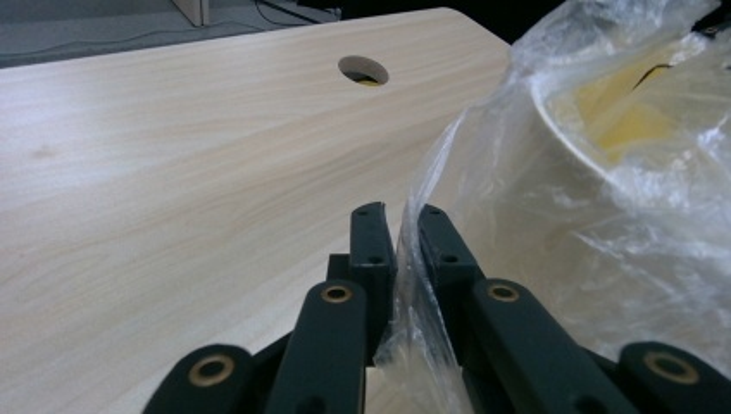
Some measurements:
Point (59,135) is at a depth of 220 mm.
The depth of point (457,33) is 472 mm.
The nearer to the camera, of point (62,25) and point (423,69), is point (423,69).
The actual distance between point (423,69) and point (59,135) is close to 311 mm.
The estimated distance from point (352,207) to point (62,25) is 1566 mm.
